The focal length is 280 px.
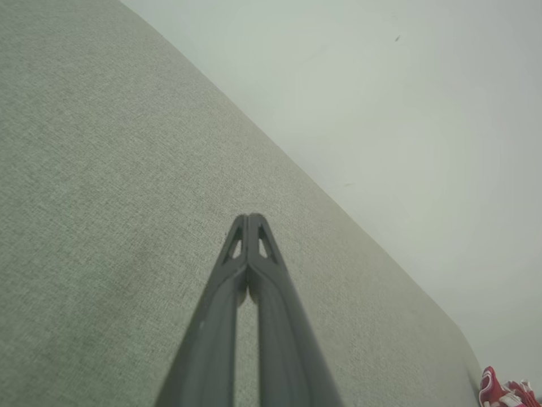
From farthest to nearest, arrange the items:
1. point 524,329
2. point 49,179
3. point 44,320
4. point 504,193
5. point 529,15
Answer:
point 524,329 > point 504,193 > point 529,15 > point 49,179 > point 44,320

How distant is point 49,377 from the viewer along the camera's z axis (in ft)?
0.35

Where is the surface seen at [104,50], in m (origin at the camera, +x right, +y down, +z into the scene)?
(-0.169, -0.156, 0.265)

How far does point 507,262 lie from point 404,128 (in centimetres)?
49.0

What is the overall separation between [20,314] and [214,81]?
57.2 cm

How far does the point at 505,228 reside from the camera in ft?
2.33

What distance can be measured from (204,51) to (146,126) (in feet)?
1.33

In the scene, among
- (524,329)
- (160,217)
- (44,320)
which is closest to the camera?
(44,320)

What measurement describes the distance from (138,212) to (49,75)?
13.3 centimetres

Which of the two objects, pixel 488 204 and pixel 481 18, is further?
pixel 488 204

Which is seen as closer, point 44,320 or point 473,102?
point 44,320

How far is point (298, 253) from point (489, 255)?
0.72 meters

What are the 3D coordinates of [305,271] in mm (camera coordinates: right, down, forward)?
(35, 68, 279)

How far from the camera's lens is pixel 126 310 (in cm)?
14.5

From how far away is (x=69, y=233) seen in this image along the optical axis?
5.63 inches

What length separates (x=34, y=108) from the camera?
171 mm

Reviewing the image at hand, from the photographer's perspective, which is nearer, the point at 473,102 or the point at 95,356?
the point at 95,356

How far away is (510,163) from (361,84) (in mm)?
376

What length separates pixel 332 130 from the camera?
625 mm

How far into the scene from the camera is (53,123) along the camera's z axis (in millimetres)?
175

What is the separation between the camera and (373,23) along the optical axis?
0.52 meters

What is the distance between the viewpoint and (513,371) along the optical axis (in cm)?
100.6

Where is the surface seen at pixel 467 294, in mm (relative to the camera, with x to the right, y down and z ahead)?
(576, 268, 828)
